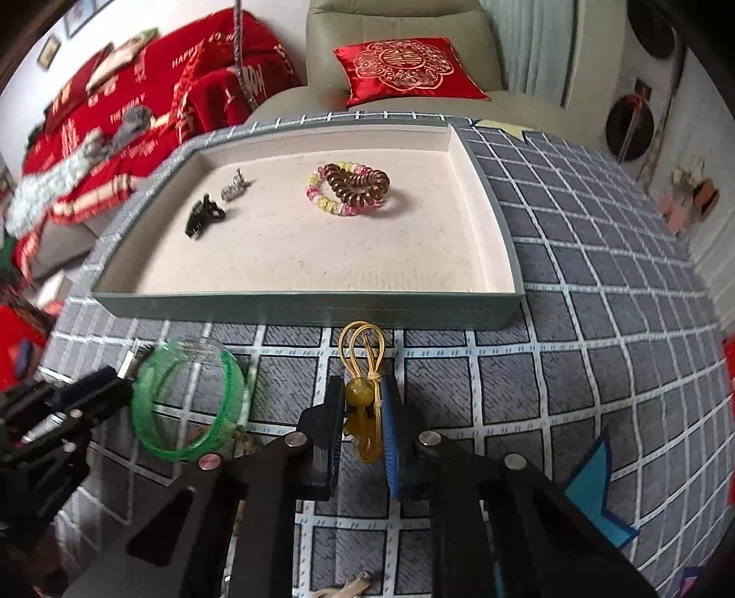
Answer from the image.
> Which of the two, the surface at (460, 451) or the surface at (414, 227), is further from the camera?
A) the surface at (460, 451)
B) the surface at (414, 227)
B
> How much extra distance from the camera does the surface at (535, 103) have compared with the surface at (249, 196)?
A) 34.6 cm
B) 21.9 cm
A
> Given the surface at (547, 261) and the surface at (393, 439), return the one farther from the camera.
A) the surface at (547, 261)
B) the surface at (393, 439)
A
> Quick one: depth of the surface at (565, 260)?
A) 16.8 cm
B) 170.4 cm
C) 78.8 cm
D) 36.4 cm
A
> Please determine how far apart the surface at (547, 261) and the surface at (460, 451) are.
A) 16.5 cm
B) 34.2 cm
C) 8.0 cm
A
